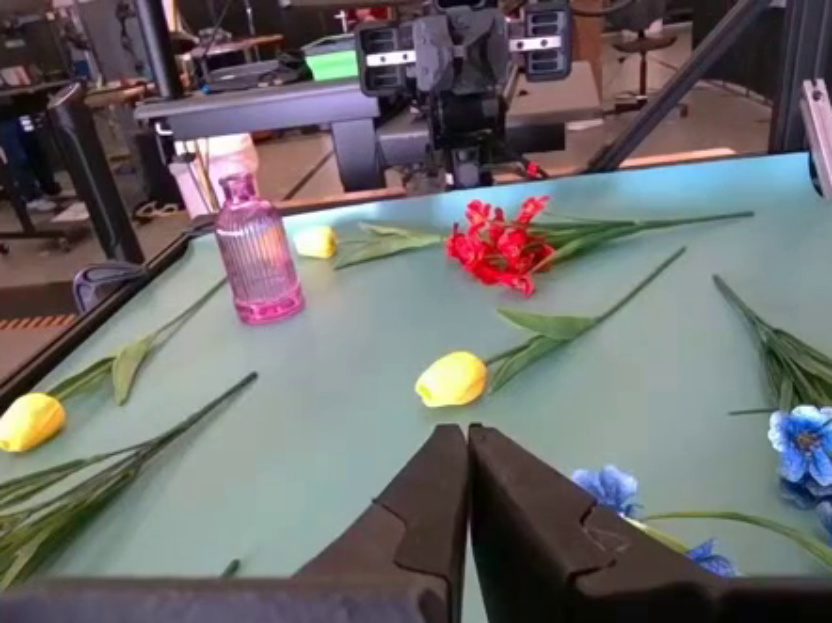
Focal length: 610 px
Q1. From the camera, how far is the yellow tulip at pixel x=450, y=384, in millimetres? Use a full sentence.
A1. The estimated depth of the yellow tulip at pixel x=450, y=384 from the camera is 381 millimetres.

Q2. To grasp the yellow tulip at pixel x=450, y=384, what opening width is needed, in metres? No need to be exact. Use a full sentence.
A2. To grasp the yellow tulip at pixel x=450, y=384, the gripper must open about 0.03 metres.

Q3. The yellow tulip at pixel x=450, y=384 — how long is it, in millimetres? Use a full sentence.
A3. Along its longest axis, the yellow tulip at pixel x=450, y=384 measures 46 millimetres.

